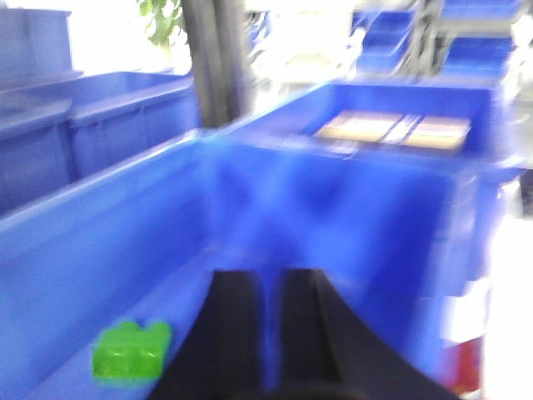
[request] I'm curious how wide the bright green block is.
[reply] Around 6.5 centimetres across.
